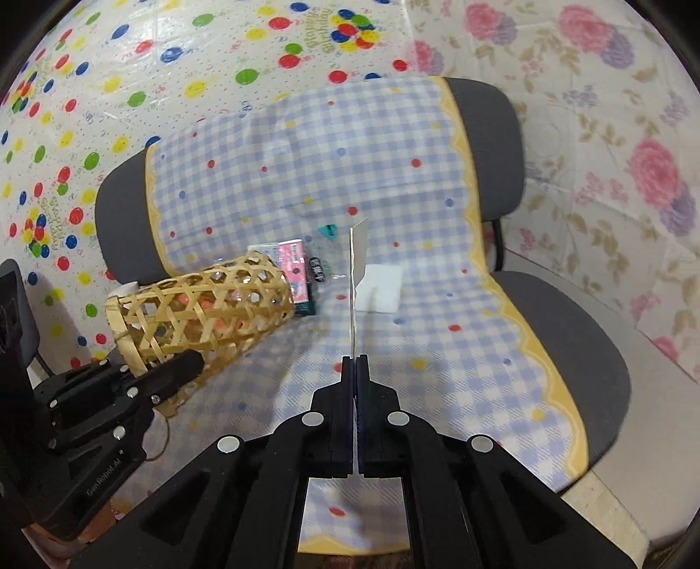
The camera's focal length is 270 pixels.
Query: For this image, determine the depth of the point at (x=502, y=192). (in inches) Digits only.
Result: 15
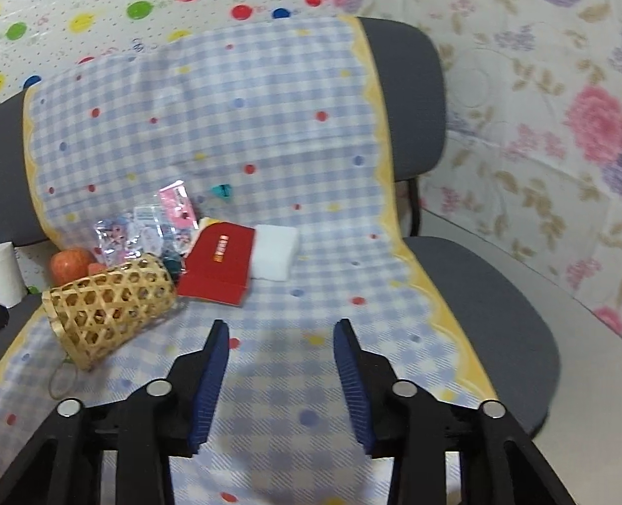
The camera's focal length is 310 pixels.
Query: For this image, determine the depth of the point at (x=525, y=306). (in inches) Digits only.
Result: 12
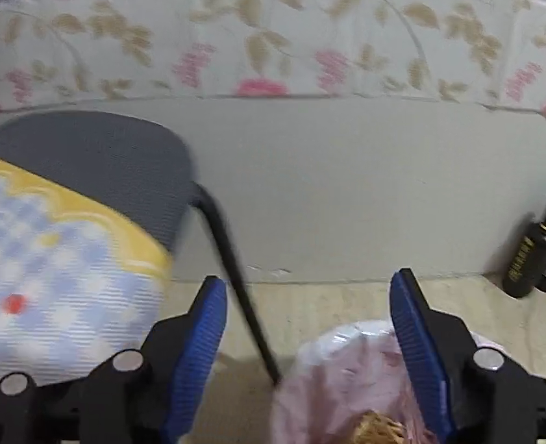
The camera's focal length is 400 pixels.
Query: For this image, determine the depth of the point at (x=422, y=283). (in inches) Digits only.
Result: 32
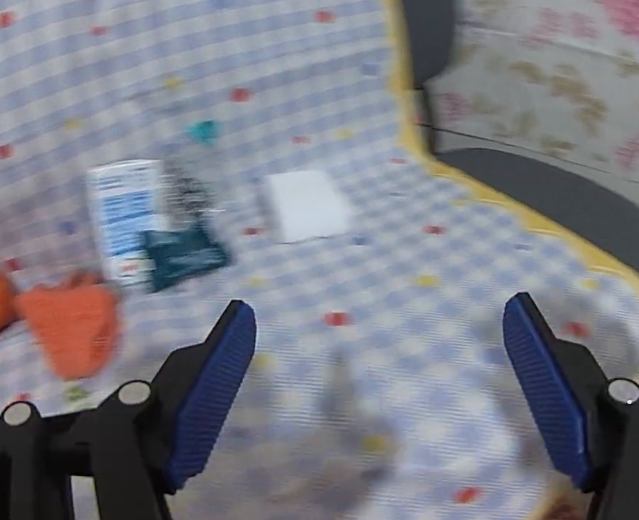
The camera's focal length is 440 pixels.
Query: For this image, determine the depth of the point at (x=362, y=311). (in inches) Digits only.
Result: 13
